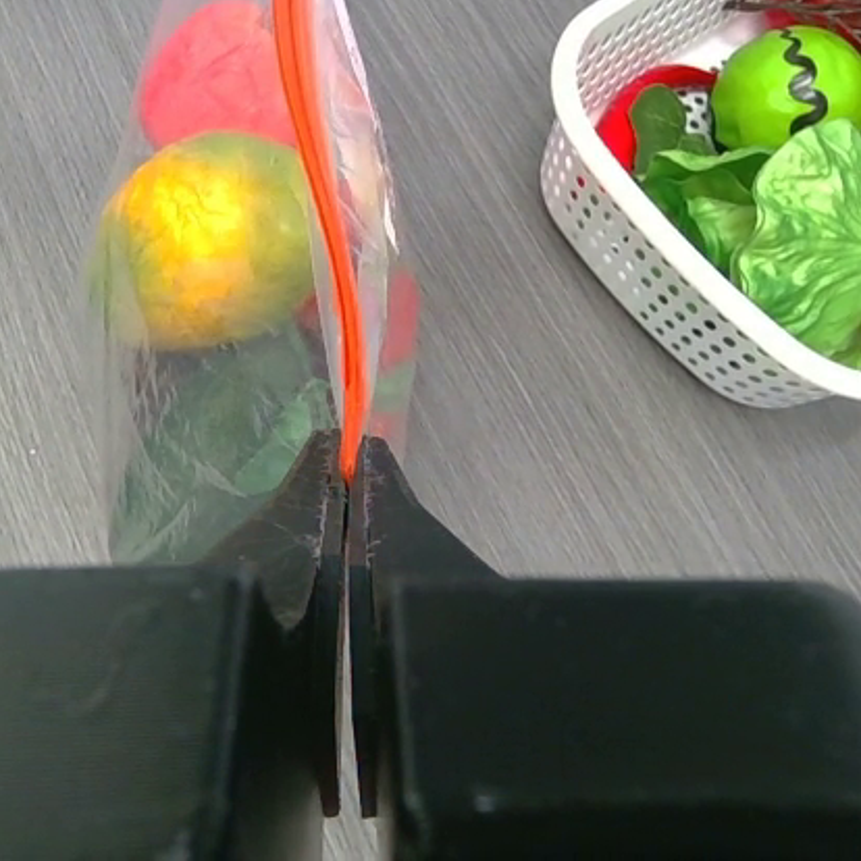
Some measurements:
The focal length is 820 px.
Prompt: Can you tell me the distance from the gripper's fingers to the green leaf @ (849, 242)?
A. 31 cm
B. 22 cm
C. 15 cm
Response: A.

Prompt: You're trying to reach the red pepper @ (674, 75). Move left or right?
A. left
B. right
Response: B.

